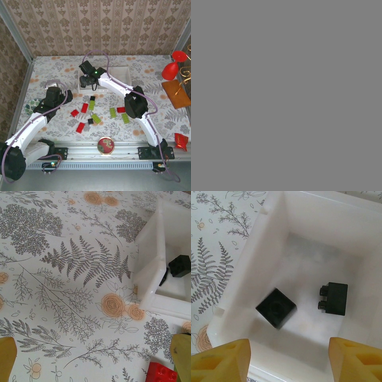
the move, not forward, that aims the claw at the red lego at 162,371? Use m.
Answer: right: 0.097 m and down: 0.124 m
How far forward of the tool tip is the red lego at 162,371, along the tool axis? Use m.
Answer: ~0.069 m
